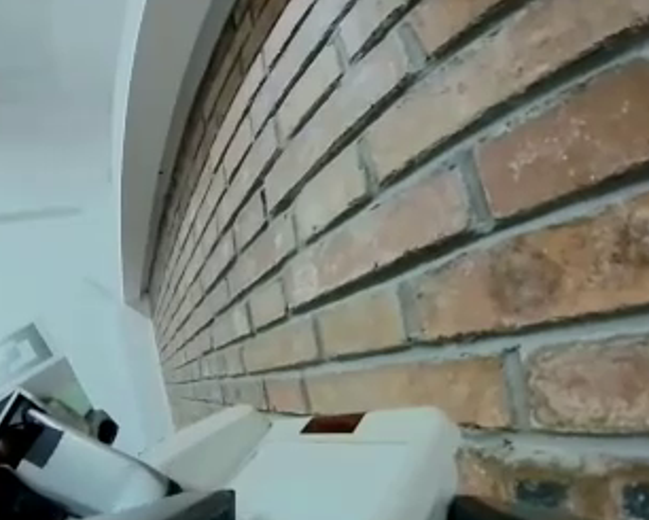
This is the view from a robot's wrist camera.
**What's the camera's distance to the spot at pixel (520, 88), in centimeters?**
14.9

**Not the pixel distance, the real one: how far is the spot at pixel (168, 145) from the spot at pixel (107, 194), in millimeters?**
1730

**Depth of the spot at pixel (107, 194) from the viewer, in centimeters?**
204.6

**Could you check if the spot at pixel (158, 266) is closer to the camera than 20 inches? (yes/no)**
No.

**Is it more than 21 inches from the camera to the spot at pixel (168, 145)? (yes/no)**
Yes.

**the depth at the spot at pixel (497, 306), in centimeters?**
15.8

